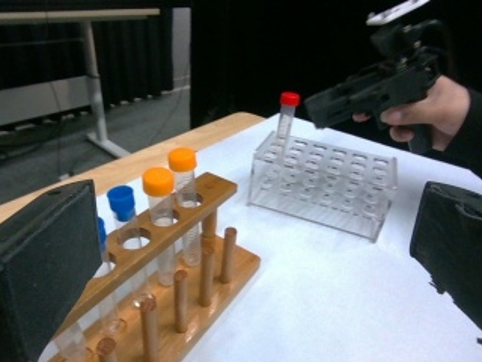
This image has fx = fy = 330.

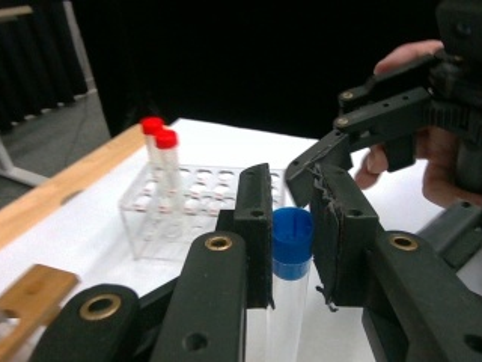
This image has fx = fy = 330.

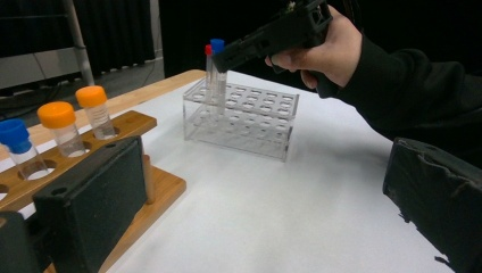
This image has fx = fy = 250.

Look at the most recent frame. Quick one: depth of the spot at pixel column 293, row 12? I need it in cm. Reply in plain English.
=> The camera sees the spot at pixel column 293, row 12 at a depth of 23.1 cm.
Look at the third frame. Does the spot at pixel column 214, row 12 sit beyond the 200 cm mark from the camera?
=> nope
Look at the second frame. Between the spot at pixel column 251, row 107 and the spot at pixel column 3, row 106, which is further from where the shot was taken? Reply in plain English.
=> Comparing the spot at pixel column 3, row 106 with the spot at pixel column 251, row 107, the object at greater depth is the spot at pixel column 3, row 106.
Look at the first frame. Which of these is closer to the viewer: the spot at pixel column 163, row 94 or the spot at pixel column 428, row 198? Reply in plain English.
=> In the comparison between the spot at pixel column 163, row 94 and the spot at pixel column 428, row 198, the closer to the camera is the spot at pixel column 428, row 198.
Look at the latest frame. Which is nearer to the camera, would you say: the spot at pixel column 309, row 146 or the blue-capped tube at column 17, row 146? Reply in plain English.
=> Looking at the spot at pixel column 309, row 146 and the blue-capped tube at column 17, row 146, what sits nearer the lens is the blue-capped tube at column 17, row 146.
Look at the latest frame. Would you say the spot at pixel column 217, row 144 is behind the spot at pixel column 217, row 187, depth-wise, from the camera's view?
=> yep
